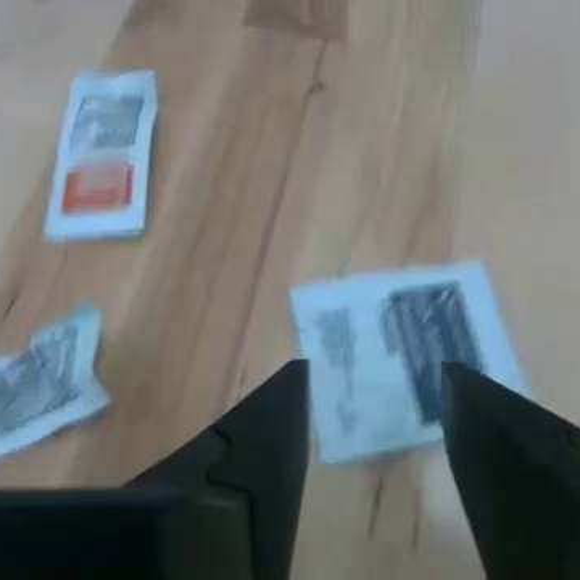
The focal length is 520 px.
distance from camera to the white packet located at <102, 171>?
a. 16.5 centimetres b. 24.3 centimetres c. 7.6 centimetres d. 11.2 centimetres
a
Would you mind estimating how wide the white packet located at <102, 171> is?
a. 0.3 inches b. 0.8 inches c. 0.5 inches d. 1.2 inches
d
